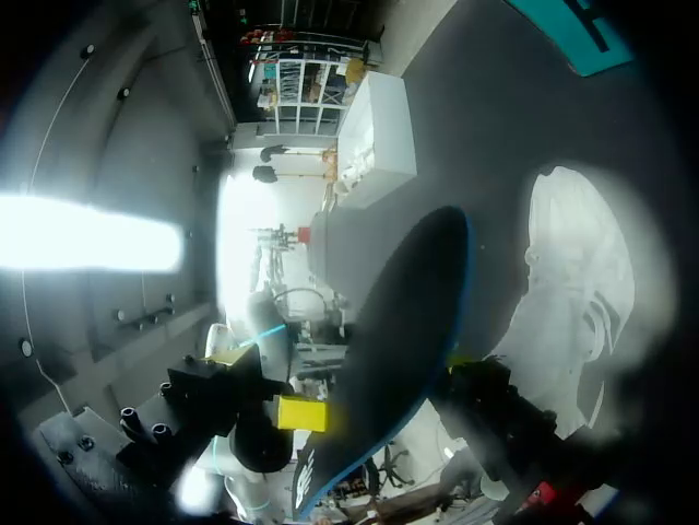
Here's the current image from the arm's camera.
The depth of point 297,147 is 463 cm.
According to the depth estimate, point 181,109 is 249 cm from the camera.
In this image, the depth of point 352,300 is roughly 104 cm.
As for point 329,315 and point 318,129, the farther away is point 318,129.
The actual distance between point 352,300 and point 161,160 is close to 368 cm.
